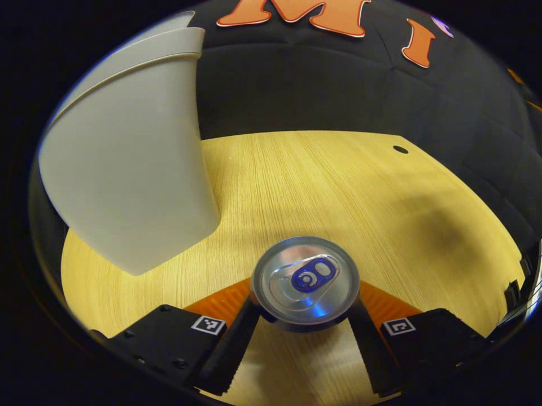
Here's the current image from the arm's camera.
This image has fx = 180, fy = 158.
**From the camera's point of view, which is nearer: point (376, 126) or the wooden bench @ (335, 186)? Reply in plain English. Don't guess: give "skip" if it isn't shown.**
It's the wooden bench @ (335, 186).

**How far into the scene is point (344, 234), counting from the camera? Reply in plain English.**
I'd estimate 23.0 cm.

**Point to an upright pop can. Don't guess: give "skip" if it isn't shown.**
(306, 282)

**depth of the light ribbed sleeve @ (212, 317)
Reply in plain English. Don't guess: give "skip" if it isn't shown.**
skip

**How far away from the viewer does point (166, 282) sit? Reply in plain English.**
The camera is 18.9 cm from point (166, 282).

